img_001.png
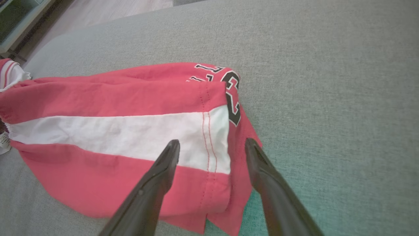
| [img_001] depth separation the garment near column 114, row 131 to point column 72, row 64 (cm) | 14.9 |
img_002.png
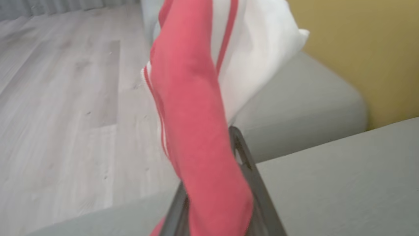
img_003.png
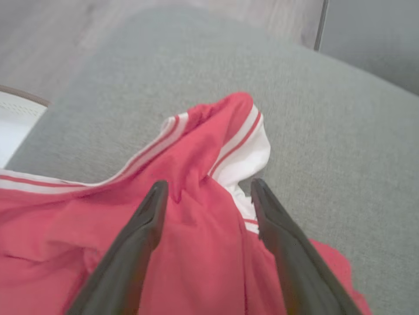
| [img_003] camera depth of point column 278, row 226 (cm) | 7.5 |
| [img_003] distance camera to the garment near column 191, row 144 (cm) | 12.4 |
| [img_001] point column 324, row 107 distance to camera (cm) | 13.8 |
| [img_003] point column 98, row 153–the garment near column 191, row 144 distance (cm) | 9.8 |
